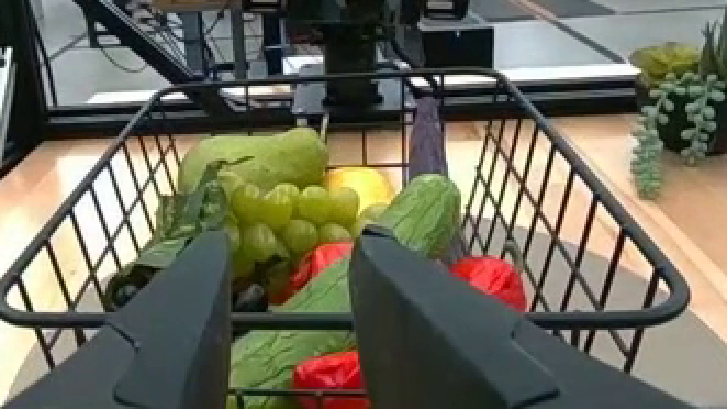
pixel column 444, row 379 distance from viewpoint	8.0cm
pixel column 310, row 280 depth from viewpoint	30.5cm
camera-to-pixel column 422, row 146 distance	43.7cm
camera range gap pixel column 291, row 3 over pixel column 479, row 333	48.3cm
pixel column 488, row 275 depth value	31.2cm
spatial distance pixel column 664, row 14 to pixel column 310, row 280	446.0cm
